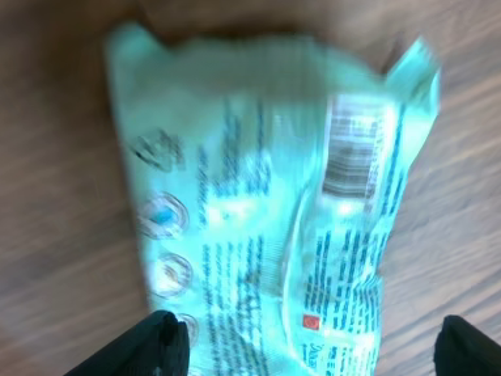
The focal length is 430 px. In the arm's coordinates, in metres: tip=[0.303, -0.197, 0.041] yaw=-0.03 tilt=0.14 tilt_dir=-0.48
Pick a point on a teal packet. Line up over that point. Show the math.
Teal packet: at (272, 135)
Spot straight below the gripper: (290, 262)
Error right in the picture ≈ -0.003 m
Error up in the picture ≈ 0.037 m
Picture right, in the arm's axes = (cos(yaw), sin(yaw)) = (cos(-0.03), sin(-0.03)) = (1.000, -0.030)
Picture up, in the arm's axes = (-sin(yaw), cos(yaw)) = (0.030, 1.000)
Move = error right × picture right + error up × picture up = -0.003 × (1.000, -0.030) + 0.037 × (0.030, 1.000) = (-0.002, 0.037) m
Goal = tip + move = (0.303, -0.197) + (-0.002, 0.037) = (0.301, -0.160) m
Distance to move = √((-0.002)² + 0.037²) = 0.037 m
Already lined up (within 0.02 m)? 0.037 ≥ 0.02, so no
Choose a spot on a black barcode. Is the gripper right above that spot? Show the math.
Black barcode: at (353, 144)
Spot straight below the gripper: (290, 262)
Error right in the picture ≈ 0.016 m
Error up in the picture ≈ 0.033 m
Picture right, in the arm's axes = (cos(yaw), sin(yaw)) = (cos(-0.03), sin(-0.03)) = (1.000, -0.030)
Picture up, in the arm's axes = (-sin(yaw), cos(yaw)) = (0.030, 1.000)
Move = error right × picture right + error up × picture up = 0.016 × (1.000, -0.030) + 0.033 × (0.030, 1.000) = (0.017, 0.033) m
Goal = tip + move = (0.303, -0.197) + (0.017, 0.033) = (0.320, -0.164) m
Distance to move = √(0.017² + 0.033²) = 0.037 m
Lined up (within 0.02 m)? 0.037 ≥ 0.02, so no
